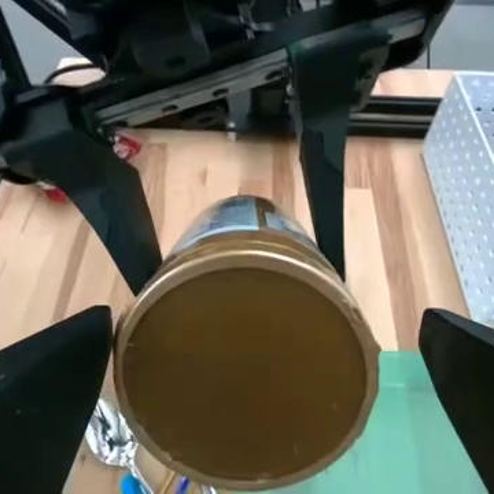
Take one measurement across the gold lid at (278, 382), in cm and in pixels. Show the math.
Actual span ≈ 6.0 cm
Endpoints: (151, 279), (353, 442)
Span in the image = sqrt((353 - 151)^2 + (442 - 279)^2) = 260 px
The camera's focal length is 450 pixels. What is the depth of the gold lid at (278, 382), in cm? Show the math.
Distance from the camera = focal length * actual span / span in the image = 450 * 6.0 / 260 = 10.4 cm
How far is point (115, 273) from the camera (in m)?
0.516
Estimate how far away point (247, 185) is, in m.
0.599
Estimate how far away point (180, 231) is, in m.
0.552
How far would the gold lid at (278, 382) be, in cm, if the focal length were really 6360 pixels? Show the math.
Distance from the camera = focal length * actual span / span in the image = 6360 * 6.0 / 260 = 146.8 cm
